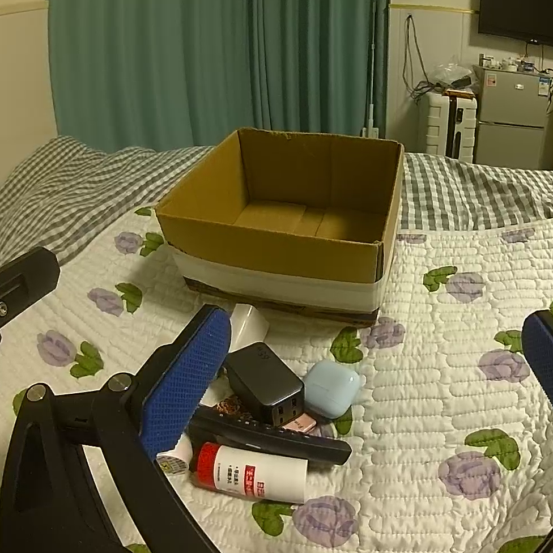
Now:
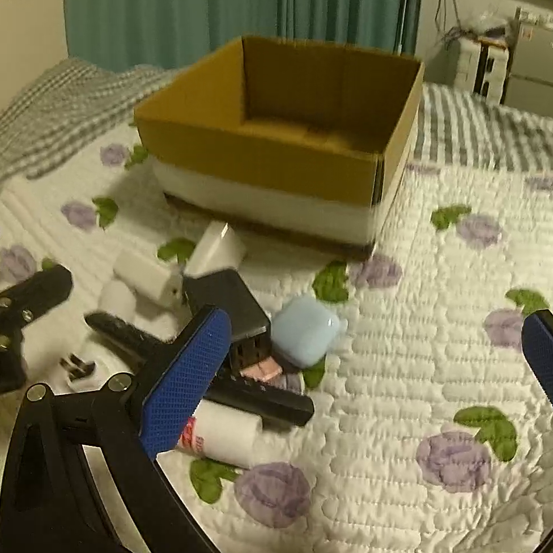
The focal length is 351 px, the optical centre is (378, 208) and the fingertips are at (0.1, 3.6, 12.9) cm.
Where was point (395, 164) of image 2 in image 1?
[390, 242]
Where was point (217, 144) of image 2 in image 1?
[232, 238]
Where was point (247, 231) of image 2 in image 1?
[265, 308]
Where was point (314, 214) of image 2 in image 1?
[324, 292]
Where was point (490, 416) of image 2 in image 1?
[494, 437]
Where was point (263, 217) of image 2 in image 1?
[279, 297]
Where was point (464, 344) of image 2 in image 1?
[464, 383]
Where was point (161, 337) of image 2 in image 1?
[208, 404]
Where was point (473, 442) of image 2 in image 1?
[483, 458]
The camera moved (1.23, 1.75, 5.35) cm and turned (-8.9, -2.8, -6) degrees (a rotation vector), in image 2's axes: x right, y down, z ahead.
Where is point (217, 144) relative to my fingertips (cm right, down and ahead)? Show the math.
Match in image 1: (232, 238)
Lens distortion: too large to triangulate
Depth ≈ 23.1 cm
Right of the camera ≈ -11.6 cm
Down from the camera ≈ -4.6 cm
Offset = (right, down, depth) − fingertips = (-11.6, -4.6, 23.1) − (0.1, 3.6, 12.9) = (-11.7, -8.2, 10.2) cm
Would closing now pinch that exact spot? no
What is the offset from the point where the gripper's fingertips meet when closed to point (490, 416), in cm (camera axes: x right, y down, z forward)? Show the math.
Match in image 1: (494, 437)
Lens distortion: too large to triangulate
Depth ≈ 18.9 cm
Right of the camera ≈ 7.2 cm
Down from the camera ≈ 13.5 cm
Offset = (right, down, depth) − fingertips = (7.2, 13.5, 18.9) − (0.1, 3.6, 12.9) = (7.1, 9.9, 6.0) cm
Would closing now pinch that exact spot? no
